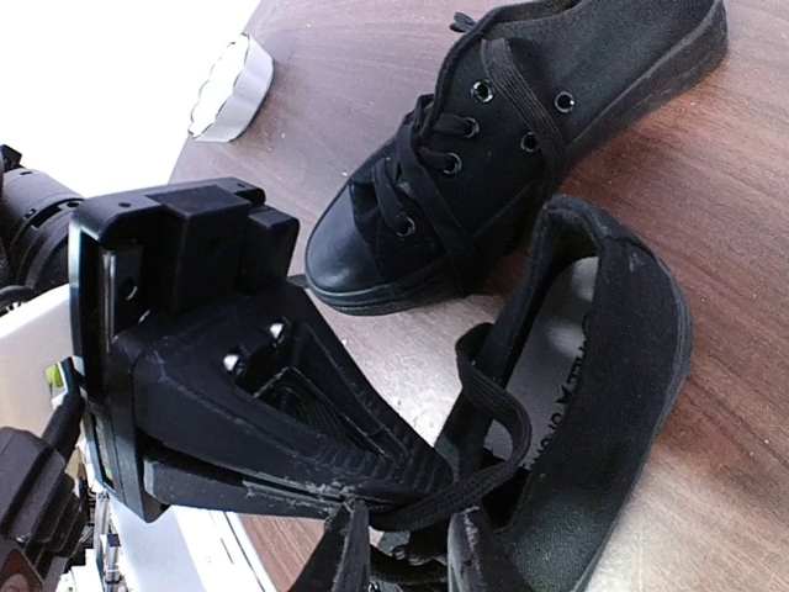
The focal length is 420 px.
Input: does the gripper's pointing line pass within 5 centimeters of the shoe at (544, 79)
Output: No.
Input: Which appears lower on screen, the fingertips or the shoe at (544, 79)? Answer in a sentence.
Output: In the picture, the fingertips appear lower than the shoe at (544, 79).
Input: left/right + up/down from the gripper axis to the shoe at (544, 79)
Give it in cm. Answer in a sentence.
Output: To center the shoe at (544, 79) on the tool axis, the gripper moves 4.9 centimeters right and 10.5 centimeters up.
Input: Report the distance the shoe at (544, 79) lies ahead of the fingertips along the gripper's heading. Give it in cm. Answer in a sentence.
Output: Along the gripper's pointing direction, the shoe at (544, 79) lies ahead of the fingertips by 8.7 centimeters.
